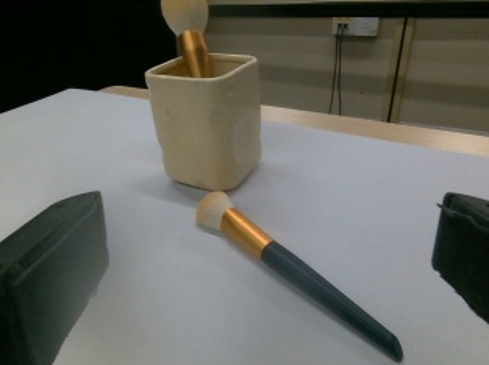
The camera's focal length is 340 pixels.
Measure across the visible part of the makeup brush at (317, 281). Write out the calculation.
True size ≈ 16.0 cm
Opposite edges: (201, 201), (394, 335)
Apparent size = √((394 - 201)² + (335 - 201)²) = 235 px
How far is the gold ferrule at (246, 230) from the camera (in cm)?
26.2
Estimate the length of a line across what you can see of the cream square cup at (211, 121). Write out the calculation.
True size ≈ 9.7 cm
Opposite edges: (154, 125), (260, 119)
Apparent size = √((260 - 154)² + (125 - 119)²) = 106 px
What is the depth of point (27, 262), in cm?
6.0
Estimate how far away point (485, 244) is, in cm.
6.8
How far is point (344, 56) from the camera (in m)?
1.402
